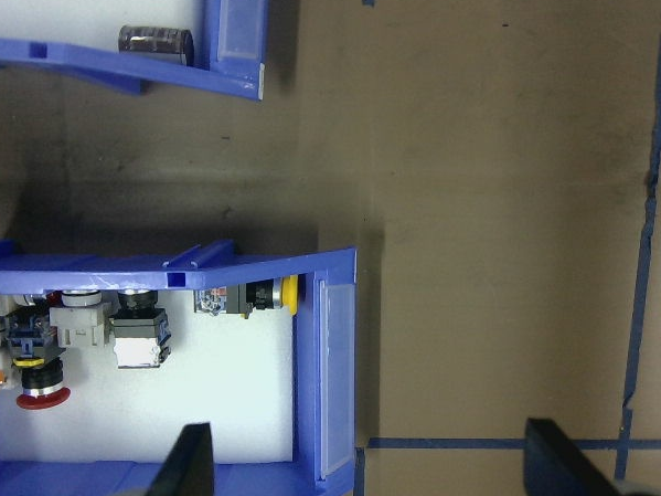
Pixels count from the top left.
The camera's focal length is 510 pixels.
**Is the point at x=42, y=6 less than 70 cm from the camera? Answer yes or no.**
yes

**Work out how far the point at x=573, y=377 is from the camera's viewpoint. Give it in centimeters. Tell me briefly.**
45.3 cm, roughly.

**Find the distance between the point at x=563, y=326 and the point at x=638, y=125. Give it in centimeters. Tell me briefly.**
Approximately 17.8 cm.

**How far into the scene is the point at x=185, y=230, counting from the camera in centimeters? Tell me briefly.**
43.5 cm from the camera.

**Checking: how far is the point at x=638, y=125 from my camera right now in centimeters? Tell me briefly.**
41.7 cm.

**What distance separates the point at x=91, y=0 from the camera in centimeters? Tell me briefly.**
Maybe 39.2 cm.

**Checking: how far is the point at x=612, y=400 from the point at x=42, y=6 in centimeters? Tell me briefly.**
Close to 57.9 cm.

